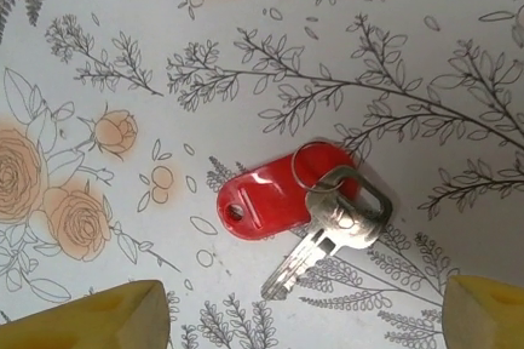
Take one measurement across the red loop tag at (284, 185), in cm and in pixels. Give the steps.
True size ~ 2.2 cm
Edge pixels: (273, 161), (302, 224)
Apparent size = sqrt((302 - 273)**2 + (224 - 161)**2) = 69 px
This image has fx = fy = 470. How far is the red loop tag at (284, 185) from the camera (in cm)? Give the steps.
Distance = focal length * true size / apparent size = 470 * 2.2 / 69 = 15.0 cm
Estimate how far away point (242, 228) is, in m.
0.156
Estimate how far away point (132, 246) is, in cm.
17.3
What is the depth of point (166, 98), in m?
0.169
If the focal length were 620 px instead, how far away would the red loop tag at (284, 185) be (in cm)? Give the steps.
Distance = focal length * true size / apparent size = 620 * 2.2 / 69 = 19.8 cm
